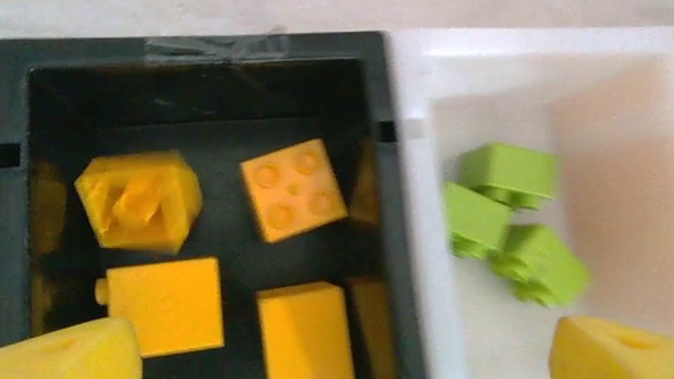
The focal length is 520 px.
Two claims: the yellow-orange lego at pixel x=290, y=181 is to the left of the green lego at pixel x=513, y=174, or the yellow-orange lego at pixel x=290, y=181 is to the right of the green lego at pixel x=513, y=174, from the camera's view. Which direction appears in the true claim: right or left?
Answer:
left
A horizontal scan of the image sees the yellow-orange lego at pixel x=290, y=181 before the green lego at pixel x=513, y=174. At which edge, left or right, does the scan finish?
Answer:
right
